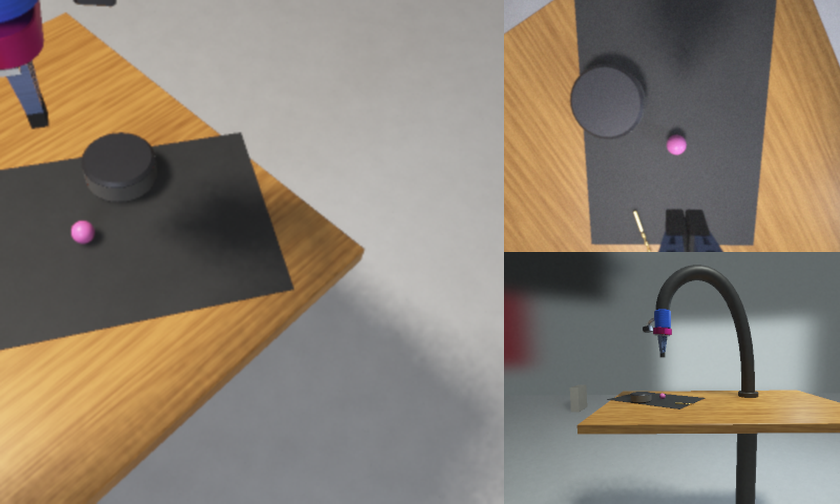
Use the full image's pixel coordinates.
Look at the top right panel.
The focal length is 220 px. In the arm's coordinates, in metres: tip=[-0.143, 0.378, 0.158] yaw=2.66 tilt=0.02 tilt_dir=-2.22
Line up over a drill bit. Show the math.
Drill bit: at (641, 230)
Where the gripper would land: (673, 151)
Gap right in the image ≈ -0.044 m
Gap up in the image ≈ -0.120 m
Image right, in the arm's axes = (cos(yaw), sin(yaw)) = (cos(2.66), sin(2.66)) = (-0.886, 0.463)
Image up, in the arm's axes = (-sin(yaw), cos(yaw)) = (-0.463, -0.886)
Move = gap right · image right + gap up · image up = -0.044 · (-0.886, 0.463) + (-0.120) · (-0.463, -0.886) = (0.095, 0.086) m
Goal = tip + move = (-0.143, 0.378) + (0.095, 0.086) = (-0.048, 0.464) m
Distance to move = √(0.095² + 0.086²) = 0.128 m
Lined up to begin with (within 0.02 m)? 0.128 ≥ 0.02, so no
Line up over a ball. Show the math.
Ball: at (676, 145)
Where the gripper would land: (673, 151)
Gap right in the image ≈ 0.003 m
Gap up in the image ≈ 0.007 m
Image right, in the arm's axes = (cos(yaw), sin(yaw)) = (cos(2.66), sin(2.66)) = (-0.886, 0.463)
Image up, in the arm's axes = (-sin(yaw), cos(yaw)) = (-0.463, -0.886)
Move = gap right · image right + gap up · image up = 0.003 · (-0.886, 0.463) + 0.007 · (-0.463, -0.886) = (-0.006, -0.005) m
Goal = tip + move = (-0.143, 0.378) + (-0.006, -0.005) = (-0.149, 0.373) m
Distance to move = √((-0.006)² + (-0.005)²) = 0.008 m
Lined up to begin with (within 0.02 m)? 0.008 < 0.02, so yes
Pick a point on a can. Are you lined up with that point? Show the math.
Can: at (608, 101)
Where the gripper would land: (673, 151)
Gap right in the image ≈ -0.075 m
Gap up in the image ≈ 0.059 m
Image right, in the arm's axes = (cos(yaw), sin(yaw)) = (cos(2.66), sin(2.66)) = (-0.886, 0.463)
Image up, in the arm's axes = (-sin(yaw), cos(yaw)) = (-0.463, -0.886)
Move = gap right · image right + gap up · image up = -0.075 · (-0.886, 0.463) + 0.059 · (-0.463, -0.886) = (0.039, -0.087) m
Goal = tip + move = (-0.143, 0.378) + (0.039, -0.087) = (-0.104, 0.291) m
Distance to move = √(0.039² + (-0.087)²) = 0.095 m
Lined up (within 0.02 m)? 0.095 ≥ 0.02, so no
